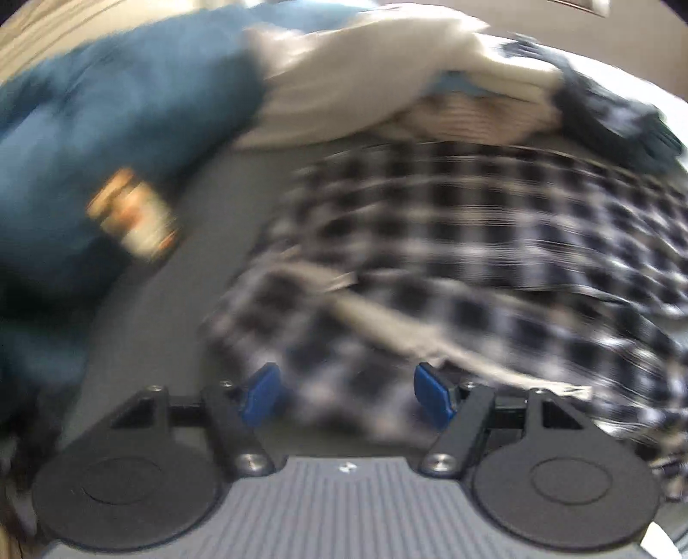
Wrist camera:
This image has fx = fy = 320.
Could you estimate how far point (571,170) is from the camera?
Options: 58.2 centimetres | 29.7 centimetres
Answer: 29.7 centimetres
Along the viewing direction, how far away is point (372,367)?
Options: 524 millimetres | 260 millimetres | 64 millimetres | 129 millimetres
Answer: 260 millimetres
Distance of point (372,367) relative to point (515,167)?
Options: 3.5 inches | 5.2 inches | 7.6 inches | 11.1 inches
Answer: 11.1 inches
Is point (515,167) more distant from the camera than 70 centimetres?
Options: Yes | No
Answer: No
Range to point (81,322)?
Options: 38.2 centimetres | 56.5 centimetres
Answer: 38.2 centimetres
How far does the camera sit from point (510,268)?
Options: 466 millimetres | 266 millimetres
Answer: 266 millimetres
